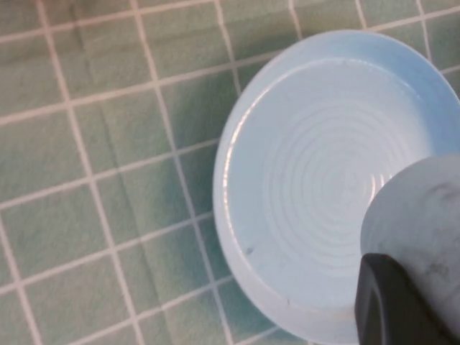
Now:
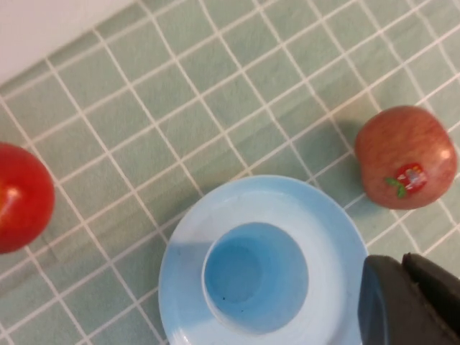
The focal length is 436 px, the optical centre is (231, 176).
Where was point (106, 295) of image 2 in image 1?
[139, 126]
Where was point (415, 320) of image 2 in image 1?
on the gripper
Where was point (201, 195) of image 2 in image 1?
[301, 40]
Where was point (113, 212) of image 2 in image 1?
[179, 14]
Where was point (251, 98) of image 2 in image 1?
out of view
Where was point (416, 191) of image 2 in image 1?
out of view
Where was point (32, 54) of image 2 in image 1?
out of view
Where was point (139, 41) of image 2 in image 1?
out of view
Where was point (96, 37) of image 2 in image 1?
out of view
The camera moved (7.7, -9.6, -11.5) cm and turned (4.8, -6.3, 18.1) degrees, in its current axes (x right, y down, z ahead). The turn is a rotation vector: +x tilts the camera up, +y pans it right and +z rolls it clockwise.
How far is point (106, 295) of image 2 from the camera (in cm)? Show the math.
Match in image 1: (139, 126)
Lens distortion: small
Without the rotation = (139, 126) rotated by (-4.8, 6.3, -18.1) degrees = (183, 186)
Disparity in y = 186 − 295 = -109 px
Pixels from centre = 186 − 176 = 10 px
Depth = (focal length × move down − pixels from centre × move ahead) ÷ disparity = (436 × (-9.6) − 10 × (-11.5)) ÷ (-109) = (-4185.6 − (-115)) ÷ (-109) = -4070.6 ÷ (-109) = 37.3 cm
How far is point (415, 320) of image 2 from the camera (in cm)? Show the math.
Match in image 1: it moves with the camera, so can't triangulate
Depth ≈ 8.1 cm
